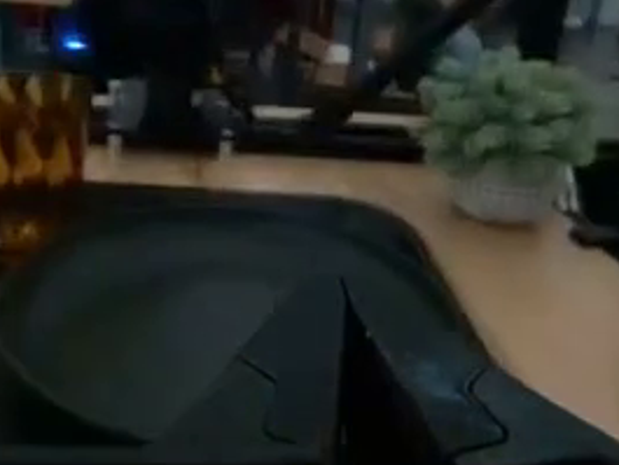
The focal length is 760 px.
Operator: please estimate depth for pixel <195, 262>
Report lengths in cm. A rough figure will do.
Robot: 50
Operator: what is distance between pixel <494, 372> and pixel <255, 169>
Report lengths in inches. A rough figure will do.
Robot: 26
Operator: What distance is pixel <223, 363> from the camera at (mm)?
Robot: 399
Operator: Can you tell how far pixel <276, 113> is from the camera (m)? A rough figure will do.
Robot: 0.81
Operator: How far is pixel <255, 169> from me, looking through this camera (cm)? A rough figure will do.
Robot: 72
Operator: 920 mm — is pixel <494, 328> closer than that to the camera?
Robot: Yep
